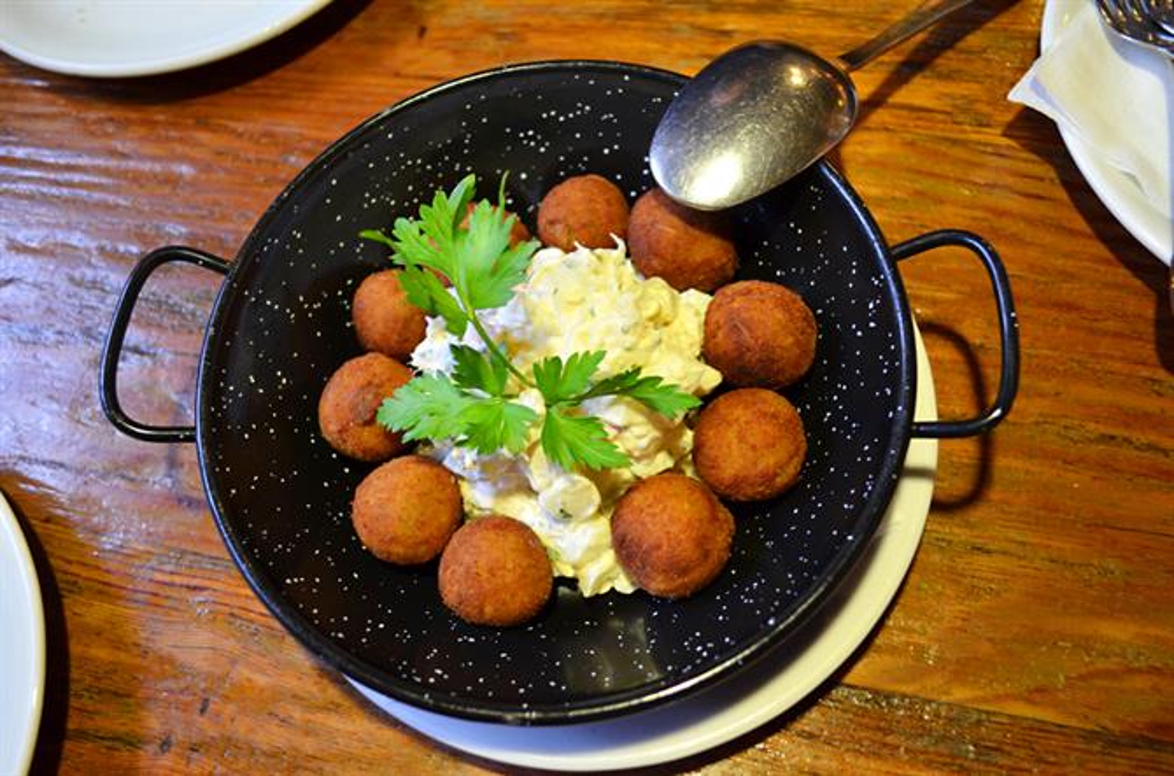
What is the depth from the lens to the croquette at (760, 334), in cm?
45.3
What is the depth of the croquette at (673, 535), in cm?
42.8
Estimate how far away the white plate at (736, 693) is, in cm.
43.1
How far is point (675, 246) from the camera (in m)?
0.477
